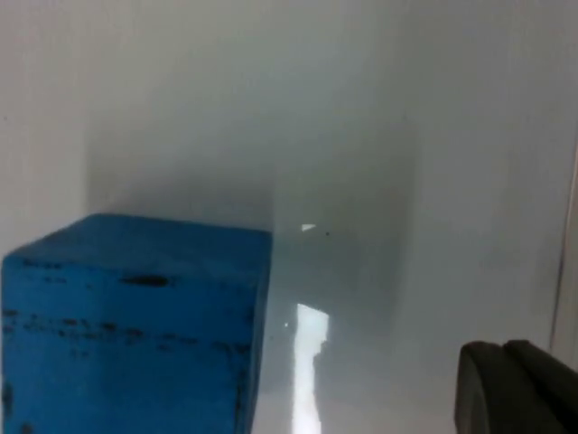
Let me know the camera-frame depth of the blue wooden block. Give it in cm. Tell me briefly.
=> Somewhere near 10.7 centimeters.
